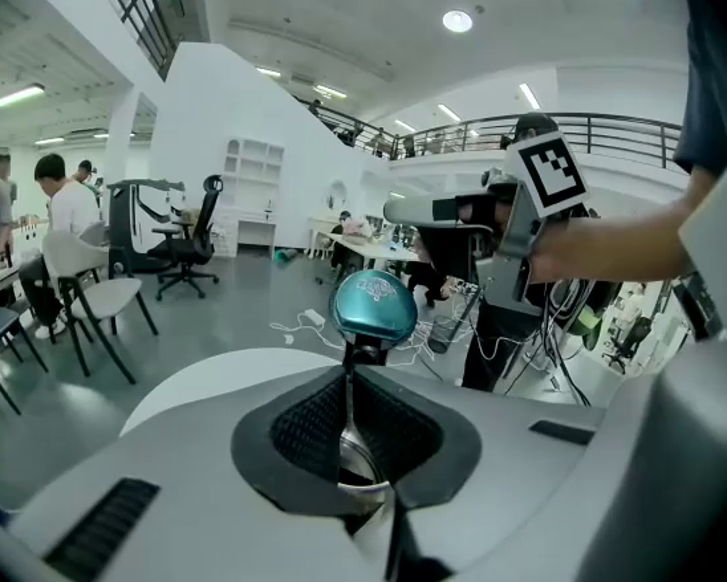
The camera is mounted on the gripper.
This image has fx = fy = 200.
Give me the direct distance from the spot at pixel (x=464, y=166) to the spot at pixel (x=429, y=100).
[a] 2.59 m
[b] 4.07 m
[b]
Tell me whether the spot at pixel (x=464, y=166) is closer to the camera than the spot at pixel (x=204, y=169).
[a] Yes
[b] No
[b]
Find the distance between the spot at pixel (x=317, y=302) and the camera.
[a] 2.36 m
[b] 4.23 m
[a]
